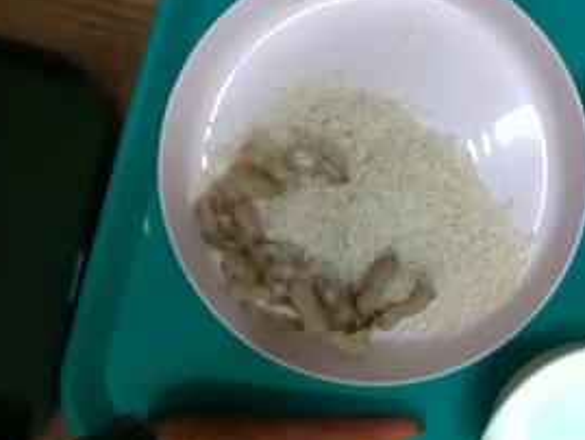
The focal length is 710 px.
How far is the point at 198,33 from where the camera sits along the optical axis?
1.065 ft

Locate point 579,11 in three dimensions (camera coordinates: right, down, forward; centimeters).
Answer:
(13.0, -9.5, 30.3)

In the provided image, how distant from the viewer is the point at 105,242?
32.7 cm

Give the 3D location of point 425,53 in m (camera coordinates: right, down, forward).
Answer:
(0.059, -0.074, 0.309)

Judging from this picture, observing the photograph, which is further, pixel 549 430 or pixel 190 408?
pixel 190 408

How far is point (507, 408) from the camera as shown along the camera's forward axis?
12.02 inches

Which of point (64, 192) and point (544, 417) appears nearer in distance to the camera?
point (544, 417)

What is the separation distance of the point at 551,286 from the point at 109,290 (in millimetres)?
196

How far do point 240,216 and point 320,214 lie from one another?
0.114 ft

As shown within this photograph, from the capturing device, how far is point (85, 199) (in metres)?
0.337

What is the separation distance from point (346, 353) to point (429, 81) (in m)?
0.127

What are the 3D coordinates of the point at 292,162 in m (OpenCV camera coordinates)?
(0.001, -0.025, 0.314)

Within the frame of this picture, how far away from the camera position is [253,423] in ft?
1.057

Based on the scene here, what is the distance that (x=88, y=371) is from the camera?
338 mm

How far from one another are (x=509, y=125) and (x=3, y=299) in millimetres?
242

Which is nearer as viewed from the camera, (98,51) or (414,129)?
(414,129)

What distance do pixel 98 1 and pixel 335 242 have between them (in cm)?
15.2

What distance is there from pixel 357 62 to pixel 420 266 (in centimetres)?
9.5

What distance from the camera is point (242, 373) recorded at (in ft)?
1.104

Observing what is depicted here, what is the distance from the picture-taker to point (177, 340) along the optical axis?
0.339 m

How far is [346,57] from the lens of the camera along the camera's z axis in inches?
12.35
